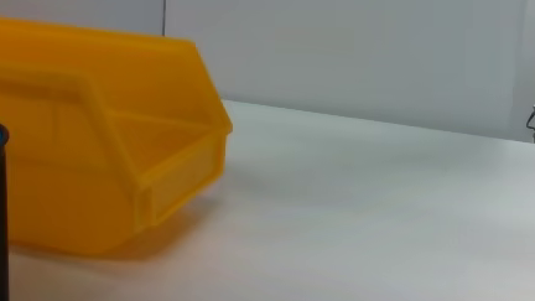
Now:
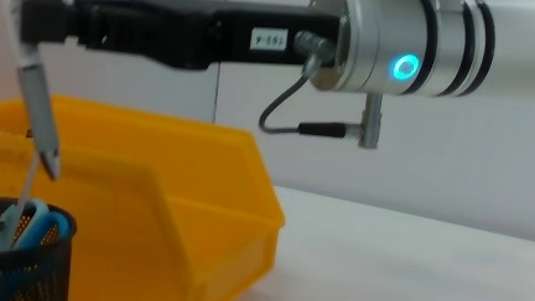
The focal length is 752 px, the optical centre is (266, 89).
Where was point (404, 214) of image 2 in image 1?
[356, 119]
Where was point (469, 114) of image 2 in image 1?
[416, 16]
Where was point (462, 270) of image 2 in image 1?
[411, 166]
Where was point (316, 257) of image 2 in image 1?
[268, 163]
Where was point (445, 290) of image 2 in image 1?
[393, 185]
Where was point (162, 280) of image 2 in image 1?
[107, 187]
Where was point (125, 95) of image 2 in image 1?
[66, 16]
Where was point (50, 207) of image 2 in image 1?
out of view
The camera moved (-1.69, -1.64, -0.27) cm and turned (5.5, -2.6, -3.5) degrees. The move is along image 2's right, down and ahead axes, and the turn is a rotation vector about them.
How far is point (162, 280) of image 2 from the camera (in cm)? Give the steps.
Same point in image 1: (107, 187)
Lens distortion: small
Without the rotation = (107, 187) rotated by (-5.5, 2.6, 3.5) degrees = (132, 251)
Shift in x = 132 - 162 = -30 px
Pixels from centre = 132 - 266 = -134 px
Depth = (focal length × move right - pixels from centre × move ahead) / shift = (752 × (-1.69) - (-134) × (-0.27)) / (-30) = (-1270.88 - 36.18) / (-30) = -1307.06 / (-30) = 43.6 cm
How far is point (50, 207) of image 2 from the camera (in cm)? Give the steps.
Same point in image 1: out of view, so can't triangulate
Estimated depth ≈ 38.9 cm
